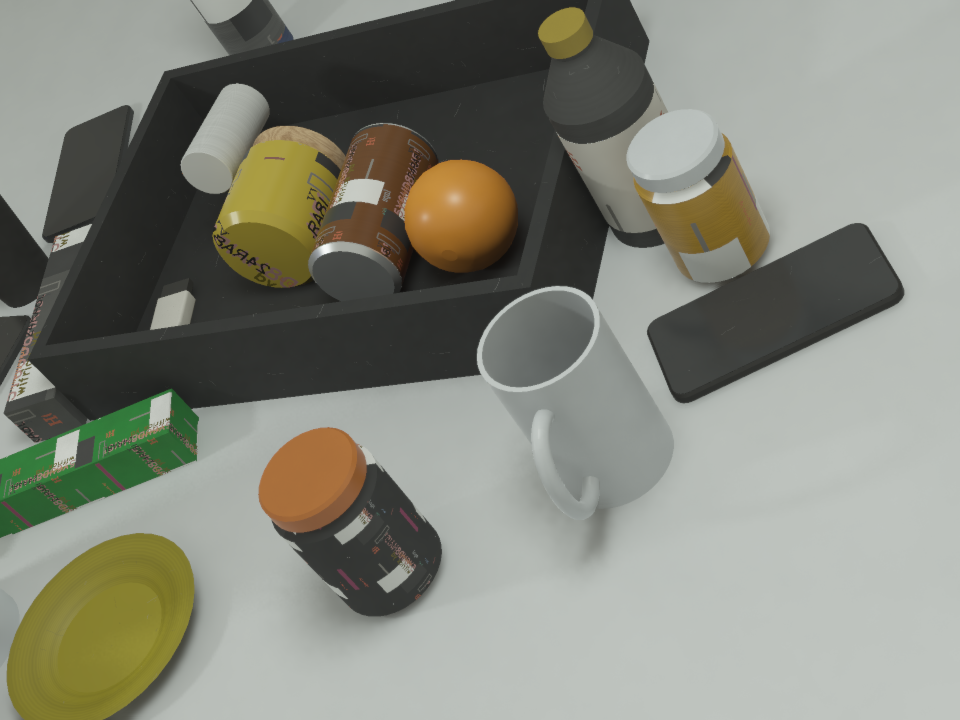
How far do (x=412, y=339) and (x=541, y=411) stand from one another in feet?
0.616

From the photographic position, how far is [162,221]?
49.63 inches

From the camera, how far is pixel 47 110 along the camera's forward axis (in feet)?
4.961

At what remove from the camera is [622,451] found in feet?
2.881

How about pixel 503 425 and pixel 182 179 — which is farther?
pixel 182 179

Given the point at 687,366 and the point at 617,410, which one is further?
the point at 687,366

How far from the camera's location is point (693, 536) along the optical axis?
872 millimetres

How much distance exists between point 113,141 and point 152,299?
0.234 metres

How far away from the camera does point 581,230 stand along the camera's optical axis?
1.018m

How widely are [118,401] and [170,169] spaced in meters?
0.225

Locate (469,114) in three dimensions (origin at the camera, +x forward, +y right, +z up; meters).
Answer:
(1.203, -0.008, 0.186)

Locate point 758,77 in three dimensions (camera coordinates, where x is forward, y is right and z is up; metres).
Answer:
(1.087, 0.191, 0.194)

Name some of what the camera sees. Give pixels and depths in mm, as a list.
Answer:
- cylinder [225,138]: 1164 mm
- mug [577,406]: 845 mm

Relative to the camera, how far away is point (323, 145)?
3.787ft

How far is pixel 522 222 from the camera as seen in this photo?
1.097 meters

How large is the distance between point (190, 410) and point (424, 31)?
0.334 meters

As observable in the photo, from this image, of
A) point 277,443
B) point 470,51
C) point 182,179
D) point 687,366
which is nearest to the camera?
point 687,366

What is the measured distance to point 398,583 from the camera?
2.983 ft
